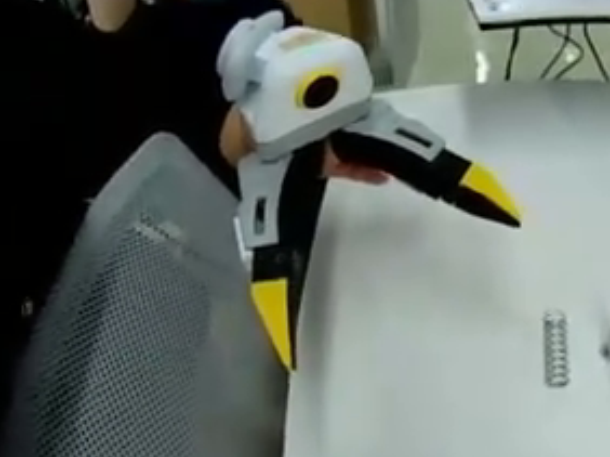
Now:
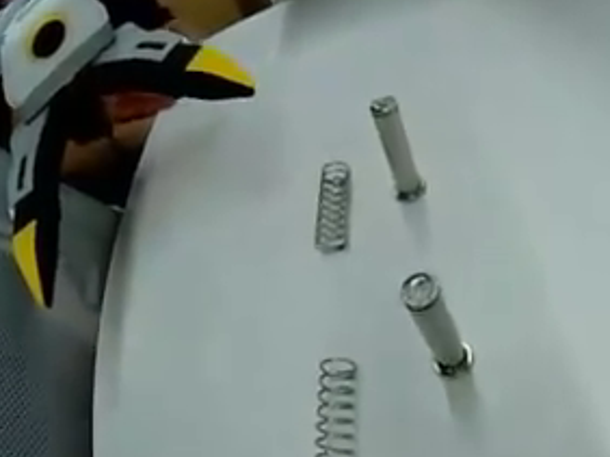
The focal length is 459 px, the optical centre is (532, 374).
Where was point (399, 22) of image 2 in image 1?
[581, 163]
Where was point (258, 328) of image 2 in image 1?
[490, 432]
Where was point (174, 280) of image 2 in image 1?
[392, 361]
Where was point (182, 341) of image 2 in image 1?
[409, 421]
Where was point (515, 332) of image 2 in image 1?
out of view
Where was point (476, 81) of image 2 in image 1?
out of view
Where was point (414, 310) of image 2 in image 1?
out of view
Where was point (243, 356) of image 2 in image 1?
[476, 451]
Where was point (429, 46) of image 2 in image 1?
out of view
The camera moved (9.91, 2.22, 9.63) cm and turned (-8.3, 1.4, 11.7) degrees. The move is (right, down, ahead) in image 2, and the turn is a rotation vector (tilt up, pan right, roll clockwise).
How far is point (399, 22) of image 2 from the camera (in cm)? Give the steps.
Match in image 1: (581, 163)
Lens distortion: too large to triangulate
Depth ≈ 28.4 cm
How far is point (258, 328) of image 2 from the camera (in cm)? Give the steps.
Match in image 1: (490, 432)
Lens distortion: too large to triangulate
Depth ≈ 18.6 cm
